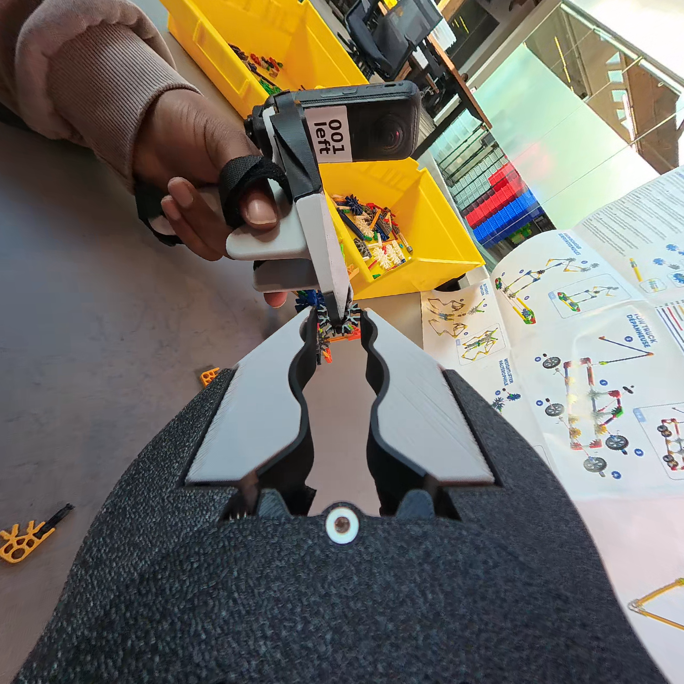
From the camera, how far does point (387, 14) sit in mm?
2828

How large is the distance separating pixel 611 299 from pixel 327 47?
619mm

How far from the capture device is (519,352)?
1.248 feet

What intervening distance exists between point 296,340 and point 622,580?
0.367m

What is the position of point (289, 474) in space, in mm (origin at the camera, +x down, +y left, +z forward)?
(32, 13, 70)

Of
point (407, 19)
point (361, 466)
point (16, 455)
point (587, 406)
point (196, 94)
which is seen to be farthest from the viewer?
point (407, 19)

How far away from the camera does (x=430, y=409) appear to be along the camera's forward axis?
81 millimetres

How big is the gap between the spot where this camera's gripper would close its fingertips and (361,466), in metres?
0.167

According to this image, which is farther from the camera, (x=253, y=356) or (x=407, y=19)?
(x=407, y=19)

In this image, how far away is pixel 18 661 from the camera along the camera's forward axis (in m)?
0.111

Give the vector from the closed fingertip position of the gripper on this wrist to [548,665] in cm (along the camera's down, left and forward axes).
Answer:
(5.7, -2.7, -11.5)

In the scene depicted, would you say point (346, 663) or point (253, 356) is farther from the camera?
point (253, 356)

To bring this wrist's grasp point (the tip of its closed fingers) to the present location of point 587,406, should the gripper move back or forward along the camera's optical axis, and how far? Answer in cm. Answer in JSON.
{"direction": "forward", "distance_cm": 15.3}

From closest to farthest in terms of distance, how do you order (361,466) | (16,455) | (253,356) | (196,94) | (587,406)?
(253,356)
(16,455)
(196,94)
(361,466)
(587,406)

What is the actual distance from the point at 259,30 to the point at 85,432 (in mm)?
637

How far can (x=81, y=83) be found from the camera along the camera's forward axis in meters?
0.167

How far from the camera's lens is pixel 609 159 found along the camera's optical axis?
10.898 ft

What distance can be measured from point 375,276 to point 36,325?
1.169ft

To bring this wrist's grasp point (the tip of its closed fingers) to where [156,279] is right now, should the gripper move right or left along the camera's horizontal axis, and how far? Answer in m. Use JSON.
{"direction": "left", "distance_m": 0.138}

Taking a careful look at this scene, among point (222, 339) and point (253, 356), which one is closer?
point (253, 356)

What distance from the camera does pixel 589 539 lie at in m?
0.054

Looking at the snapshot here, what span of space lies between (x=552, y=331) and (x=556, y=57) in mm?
6116

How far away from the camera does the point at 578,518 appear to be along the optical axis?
0.186ft

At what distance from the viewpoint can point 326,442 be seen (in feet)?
0.811

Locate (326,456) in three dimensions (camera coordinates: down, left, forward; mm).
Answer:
(96, 13, 241)

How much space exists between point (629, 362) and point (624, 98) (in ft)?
17.100

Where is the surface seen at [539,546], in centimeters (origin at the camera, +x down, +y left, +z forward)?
(3.8, -3.6, 5.3)
